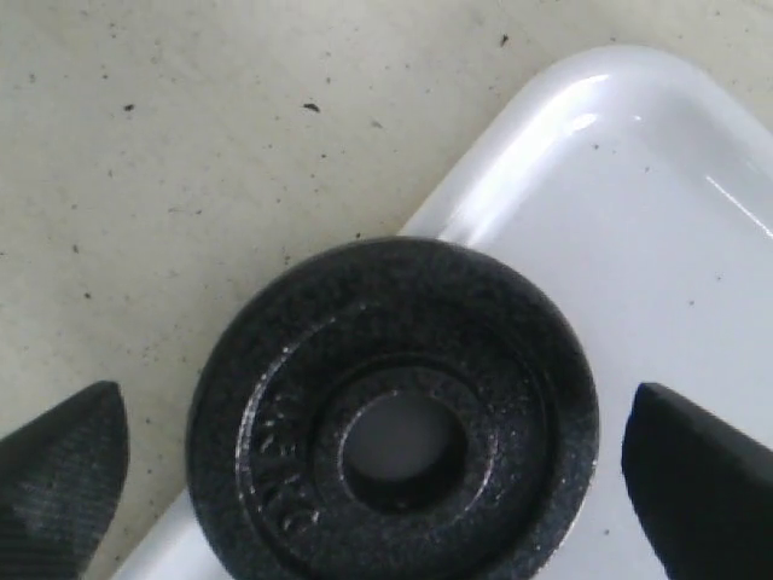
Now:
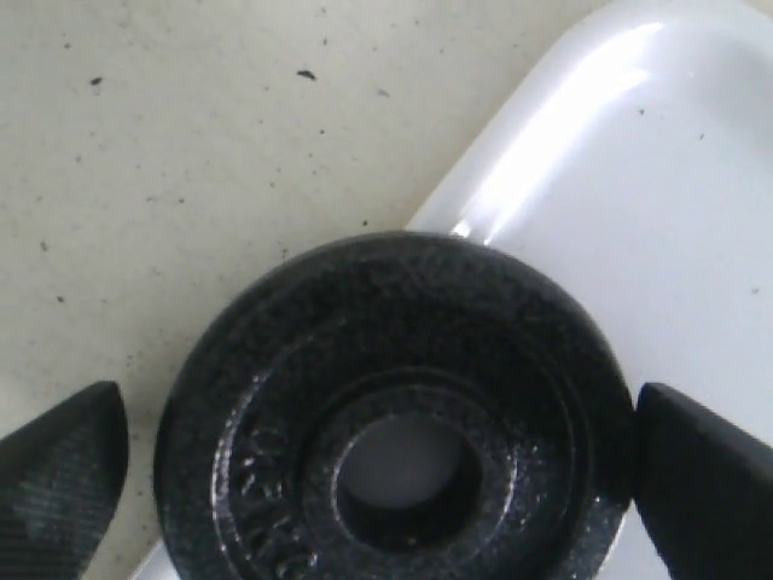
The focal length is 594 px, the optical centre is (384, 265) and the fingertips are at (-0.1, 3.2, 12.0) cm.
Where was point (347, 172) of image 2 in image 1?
[344, 191]
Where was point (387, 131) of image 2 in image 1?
[379, 157]
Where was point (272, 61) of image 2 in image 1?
[282, 95]
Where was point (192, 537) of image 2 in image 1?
[215, 484]
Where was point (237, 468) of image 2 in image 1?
[259, 428]
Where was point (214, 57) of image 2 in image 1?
[233, 90]
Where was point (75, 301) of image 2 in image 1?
[101, 297]
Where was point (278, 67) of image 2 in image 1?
[288, 100]
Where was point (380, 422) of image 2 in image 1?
[386, 396]
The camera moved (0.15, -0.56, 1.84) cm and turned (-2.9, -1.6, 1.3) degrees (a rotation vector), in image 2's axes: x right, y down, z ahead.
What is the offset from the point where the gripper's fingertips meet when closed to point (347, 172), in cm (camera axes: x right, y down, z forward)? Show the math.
In image 1: (344, 191)
Lens distortion: small
With the camera's turn undone = (344, 191) rotated by (2.9, 1.6, -1.3) degrees = (358, 161)
Shift in x = 358 - 347 = 11 px
Pixels from centre = 358 - 384 = -26 px
Depth = (focal length * move right - pixels from centre * move ahead) / shift = (594 * 0.15 - (-26) * 1.84) / 11 = (89.1 - (-47.84)) / 11 = 136.94 / 11 = 12.4 cm
Right of the camera = (x - centre x) * depth / focal length = (347 - 384) * 12.4 / 594 = -0.8 cm
Down from the camera = (y - centre y) * depth / focal length = (172 - 265) * 12.4 / 594 = -1.9 cm
From the fingertips = (right, down, depth) - fingertips = (-0.8, -1.9, 12.4) - (-0.1, 3.2, 12.0) = (-0.7, -5.1, 0.4) cm
Between the fingers? no
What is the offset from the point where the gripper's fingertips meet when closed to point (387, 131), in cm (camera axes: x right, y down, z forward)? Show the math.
In image 1: (379, 157)
Lens distortion: small
With the camera's turn undone = (379, 157) rotated by (2.9, 1.6, -1.3) degrees = (393, 126)
Shift in x = 393 - 387 = 6 px, too small to triangulate
Estimated depth: about 12.3 cm
Right of the camera = (x - centre x) * depth / focal length = (387 - 384) * 12.3 / 594 = 0.1 cm
Down from the camera = (y - centre y) * depth / focal length = (131 - 265) * 12.3 / 594 = -2.8 cm
From the fingertips = (right, down, depth) - fingertips = (0.1, -2.8, 12.3) - (-0.1, 3.2, 12.0) = (0.2, -6.0, 0.3) cm
Between the fingers? no
